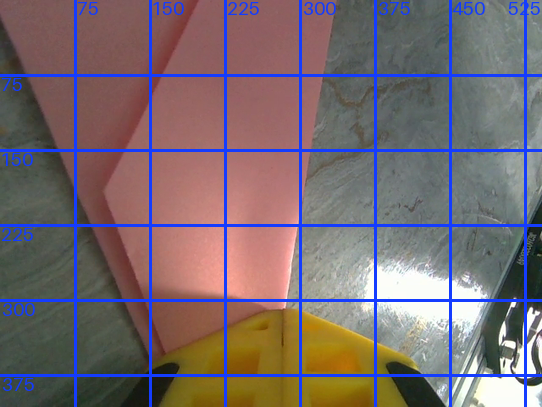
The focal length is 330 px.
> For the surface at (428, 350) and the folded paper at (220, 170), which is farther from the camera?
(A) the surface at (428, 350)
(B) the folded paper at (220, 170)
(A) the surface at (428, 350)
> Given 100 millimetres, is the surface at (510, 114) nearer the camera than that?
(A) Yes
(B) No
(B) No
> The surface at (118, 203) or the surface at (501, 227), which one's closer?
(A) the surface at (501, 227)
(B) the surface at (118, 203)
(B) the surface at (118, 203)
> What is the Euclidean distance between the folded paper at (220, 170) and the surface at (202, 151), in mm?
6 millimetres
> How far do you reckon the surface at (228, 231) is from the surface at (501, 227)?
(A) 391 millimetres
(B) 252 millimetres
(B) 252 millimetres
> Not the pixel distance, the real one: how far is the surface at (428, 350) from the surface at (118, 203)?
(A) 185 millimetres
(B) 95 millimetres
(A) 185 millimetres
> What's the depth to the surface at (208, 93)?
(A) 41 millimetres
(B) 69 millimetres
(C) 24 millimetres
(B) 69 millimetres
